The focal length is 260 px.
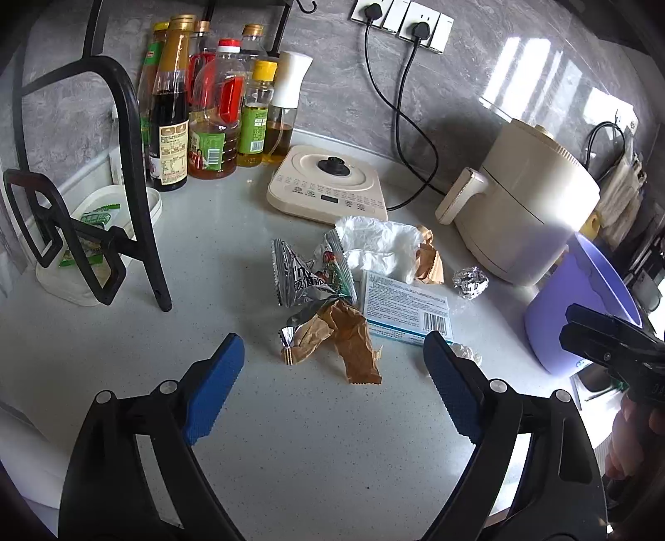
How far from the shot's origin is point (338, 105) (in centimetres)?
42.4

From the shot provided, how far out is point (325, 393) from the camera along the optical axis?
0.19m

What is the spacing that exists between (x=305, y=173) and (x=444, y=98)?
1.053ft

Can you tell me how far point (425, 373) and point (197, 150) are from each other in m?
0.41

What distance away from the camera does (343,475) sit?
144 millimetres

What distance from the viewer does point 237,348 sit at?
107 mm

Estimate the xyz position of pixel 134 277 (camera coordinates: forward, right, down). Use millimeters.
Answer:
(202, -200, 11)

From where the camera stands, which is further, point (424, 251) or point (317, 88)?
point (317, 88)

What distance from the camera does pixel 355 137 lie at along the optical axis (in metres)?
0.47

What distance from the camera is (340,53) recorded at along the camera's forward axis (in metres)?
0.35

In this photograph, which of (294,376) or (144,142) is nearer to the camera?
(294,376)

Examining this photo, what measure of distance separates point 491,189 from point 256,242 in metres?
0.37

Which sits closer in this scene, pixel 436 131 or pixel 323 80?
pixel 323 80

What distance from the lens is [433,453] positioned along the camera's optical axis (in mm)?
168

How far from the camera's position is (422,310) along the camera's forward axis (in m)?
0.25

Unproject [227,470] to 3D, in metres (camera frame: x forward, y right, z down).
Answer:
(0.125, -0.073, 0.141)

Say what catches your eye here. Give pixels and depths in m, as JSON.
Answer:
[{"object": "torn brown paper wrapper", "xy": [349, 341], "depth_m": 0.203}]

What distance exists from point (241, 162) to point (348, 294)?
32.3 centimetres
